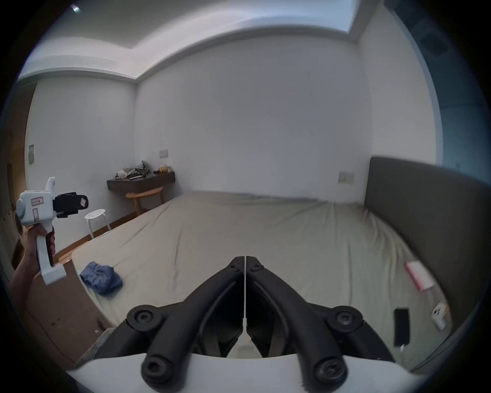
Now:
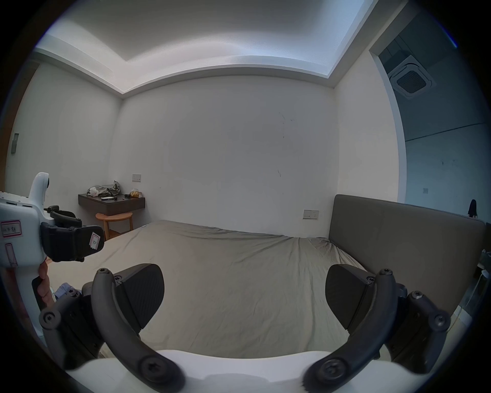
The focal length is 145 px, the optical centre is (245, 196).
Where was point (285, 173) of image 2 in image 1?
[316, 132]
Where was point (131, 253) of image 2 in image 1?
[161, 224]
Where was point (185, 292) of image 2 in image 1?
[215, 258]
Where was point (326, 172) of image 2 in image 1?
[360, 131]
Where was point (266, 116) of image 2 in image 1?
[290, 75]
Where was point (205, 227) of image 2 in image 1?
[237, 193]
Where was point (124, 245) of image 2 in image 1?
[154, 218]
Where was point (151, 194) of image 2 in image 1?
[181, 166]
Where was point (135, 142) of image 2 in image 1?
[157, 121]
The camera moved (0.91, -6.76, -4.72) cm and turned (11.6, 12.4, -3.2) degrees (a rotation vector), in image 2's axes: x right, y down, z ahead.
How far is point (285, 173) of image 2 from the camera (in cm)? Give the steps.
Match in image 1: (316, 132)
Lens distortion: too large to triangulate
Estimated depth ≈ 144.0 cm
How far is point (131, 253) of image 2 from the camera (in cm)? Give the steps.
Match in image 1: (161, 224)
Lens distortion: too large to triangulate
Estimated depth ≈ 73.6 cm
